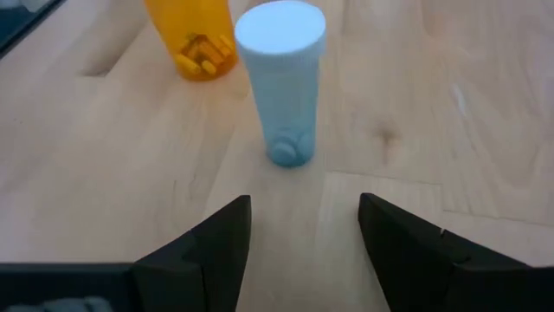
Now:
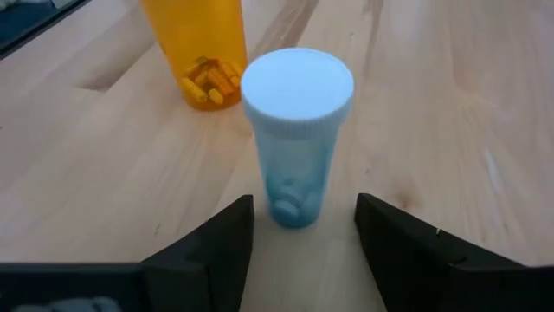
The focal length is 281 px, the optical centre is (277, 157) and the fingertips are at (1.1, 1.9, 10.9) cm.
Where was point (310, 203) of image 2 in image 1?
[305, 142]
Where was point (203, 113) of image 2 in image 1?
[199, 84]
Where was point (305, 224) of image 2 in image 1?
[302, 161]
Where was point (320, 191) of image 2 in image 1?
[312, 130]
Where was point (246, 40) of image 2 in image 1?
[231, 13]
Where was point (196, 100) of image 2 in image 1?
[191, 72]
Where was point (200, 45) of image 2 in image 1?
[190, 21]
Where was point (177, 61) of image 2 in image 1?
[170, 37]
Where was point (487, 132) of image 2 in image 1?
[456, 72]
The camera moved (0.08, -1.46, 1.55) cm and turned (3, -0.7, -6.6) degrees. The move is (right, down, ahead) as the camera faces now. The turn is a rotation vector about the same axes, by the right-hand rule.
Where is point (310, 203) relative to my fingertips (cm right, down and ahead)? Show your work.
Same point in image 1: (305, 142)
Lens distortion: small
Corrected for the turn = (305, 142) rotated by (-3, 0.7, 6.6) degrees = (309, 160)
Shift in y = 160 − 203 = -43 px
Pixels from centre = 160 − 157 = 3 px
Depth = (focal length × move down − pixels from centre × move ahead) ÷ shift = (281 × (-1.46) − 3 × 1.55) ÷ (-43) = (-410.26 − 4.65) ÷ (-43) = -414.91 ÷ (-43) = 9.6 cm
Right of the camera = (x − centre x) × depth ÷ focal length = (310 − 277) × 9.6 ÷ 281 = 1.1 cm
Down from the camera = (y − centre y) × depth ÷ focal length = (203 − 157) × 9.6 ÷ 281 = 1.6 cm
Offset = (right, down, depth) − fingertips = (1.1, 1.6, 9.6) − (1.1, 1.9, 10.9) = (0.0, -0.3, -1.3) cm
Between the fingers? yes
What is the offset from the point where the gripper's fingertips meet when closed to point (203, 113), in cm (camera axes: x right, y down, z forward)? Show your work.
Same point in image 1: (199, 84)
Lens distortion: small
Corrected for the turn = (199, 84) rotated by (-3, 0.7, 6.6) degrees = (212, 92)
Shift in y = 92 − 113 = -21 px
Pixels from centre = 92 − 157 = -65 px
Depth = (focal length × move down − pixels from centre × move ahead) ÷ shift = (281 × (-1.46) − (-65) × 1.55) ÷ (-21) = (-410.26 − (-100.75)) ÷ (-21) = -309.51 ÷ (-21) = 14.7 cm
Right of the camera = (x − centre x) × depth ÷ focal length = (203 − 277) × 14.7 ÷ 281 = -3.9 cm
Down from the camera = (y − centre y) × depth ÷ focal length = (113 − 157) × 14.7 ÷ 281 = -2.3 cm
Offset = (right, down, depth) − fingertips = (-3.9, -2.3, 14.7) − (1.1, 1.9, 10.9) = (-5.0, -4.2, 3.8) cm
Between the fingers? no
